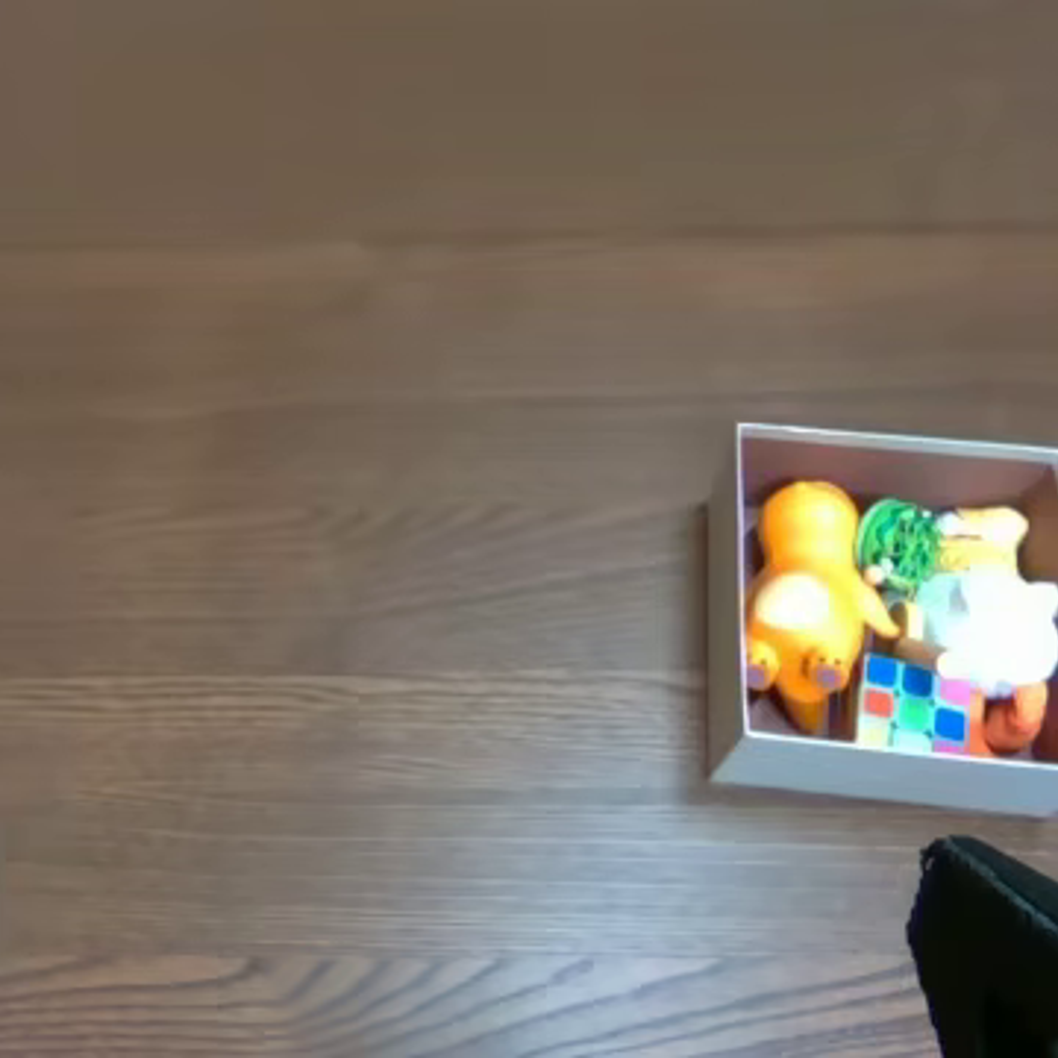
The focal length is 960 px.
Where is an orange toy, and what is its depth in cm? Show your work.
Position in the image: (815, 603)
Edge pixels: (822, 483), (822, 715)
Apparent span = 715 - 483 = 232 px
Physical span ~ 13.8 cm
Distance from the camera = focal length * physical span / apparent span = 960 * 13.8 / 232 = 57.1 cm
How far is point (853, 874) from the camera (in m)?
0.529
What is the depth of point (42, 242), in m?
0.782
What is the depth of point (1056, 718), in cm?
52.8
